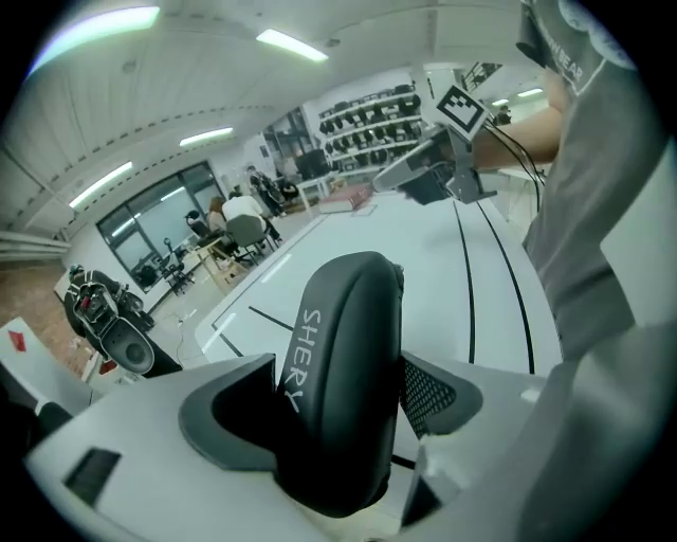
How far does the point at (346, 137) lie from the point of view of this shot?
2.54 metres
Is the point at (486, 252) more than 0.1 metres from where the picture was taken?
yes
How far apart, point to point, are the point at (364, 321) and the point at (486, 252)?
0.29 metres
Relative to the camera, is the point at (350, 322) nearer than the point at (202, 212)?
yes
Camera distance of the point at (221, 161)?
3.36 metres
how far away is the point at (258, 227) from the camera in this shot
1.84 metres
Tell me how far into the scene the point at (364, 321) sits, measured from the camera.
0.09 metres
